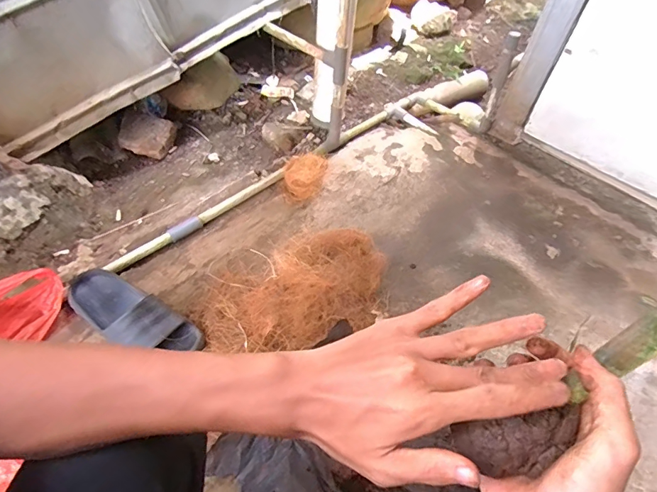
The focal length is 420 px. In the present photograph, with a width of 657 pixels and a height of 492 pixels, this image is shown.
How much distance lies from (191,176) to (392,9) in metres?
1.116

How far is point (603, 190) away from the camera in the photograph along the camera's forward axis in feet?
3.446

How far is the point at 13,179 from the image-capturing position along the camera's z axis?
83.4cm

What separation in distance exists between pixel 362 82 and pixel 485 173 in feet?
1.735

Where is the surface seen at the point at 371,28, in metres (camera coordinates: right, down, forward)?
(0.146, -0.744, 1.419)

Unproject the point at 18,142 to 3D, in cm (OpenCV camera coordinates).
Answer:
(-63.4, -21.1, 85.1)

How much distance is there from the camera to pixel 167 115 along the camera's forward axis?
3.708ft

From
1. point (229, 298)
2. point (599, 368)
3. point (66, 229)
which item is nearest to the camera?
point (599, 368)

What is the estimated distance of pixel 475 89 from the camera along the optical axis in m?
1.458

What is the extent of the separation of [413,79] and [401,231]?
0.714 m

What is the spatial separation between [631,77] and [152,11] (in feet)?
3.428

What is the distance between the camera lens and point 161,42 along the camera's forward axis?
91.5cm

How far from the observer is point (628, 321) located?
83.9 cm

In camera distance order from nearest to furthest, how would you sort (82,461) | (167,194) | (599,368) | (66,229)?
(599,368) < (82,461) < (66,229) < (167,194)

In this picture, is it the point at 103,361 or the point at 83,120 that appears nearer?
the point at 103,361

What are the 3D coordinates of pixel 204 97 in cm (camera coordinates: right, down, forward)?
(-33.8, -40.6, 113.7)

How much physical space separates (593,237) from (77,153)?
124.8 cm

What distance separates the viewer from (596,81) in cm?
94.7

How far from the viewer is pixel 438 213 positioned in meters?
0.997

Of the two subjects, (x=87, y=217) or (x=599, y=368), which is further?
(x=87, y=217)

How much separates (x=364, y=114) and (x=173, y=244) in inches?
26.73

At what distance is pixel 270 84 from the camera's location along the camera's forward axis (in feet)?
4.192

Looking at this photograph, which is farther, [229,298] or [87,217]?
[87,217]
